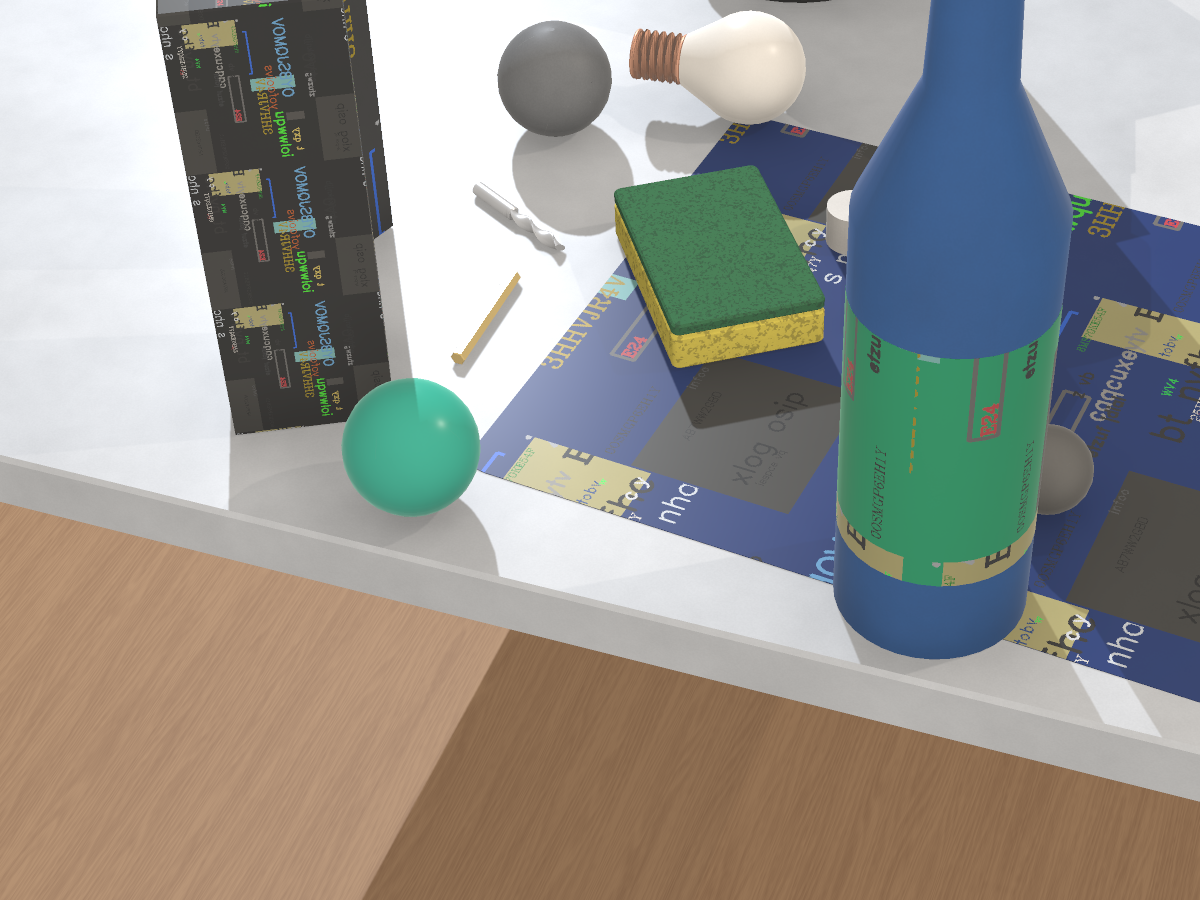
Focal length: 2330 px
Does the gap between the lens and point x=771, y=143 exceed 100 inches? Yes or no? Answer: no
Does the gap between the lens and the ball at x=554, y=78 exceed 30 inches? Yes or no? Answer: yes
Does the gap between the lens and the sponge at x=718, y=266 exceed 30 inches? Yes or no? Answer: yes
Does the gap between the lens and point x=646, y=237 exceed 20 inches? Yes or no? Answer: yes
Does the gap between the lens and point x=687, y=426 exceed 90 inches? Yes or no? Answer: no
